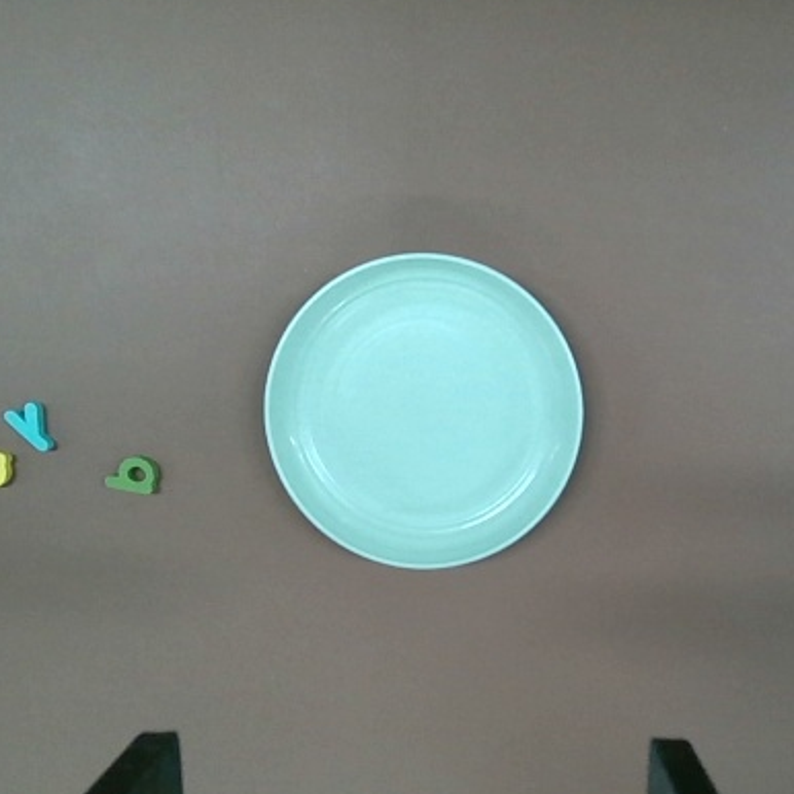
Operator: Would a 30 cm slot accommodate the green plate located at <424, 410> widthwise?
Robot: Yes
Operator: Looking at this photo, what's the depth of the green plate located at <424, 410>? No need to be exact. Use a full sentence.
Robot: The green plate located at <424, 410> sits 0.52 m from the camera.
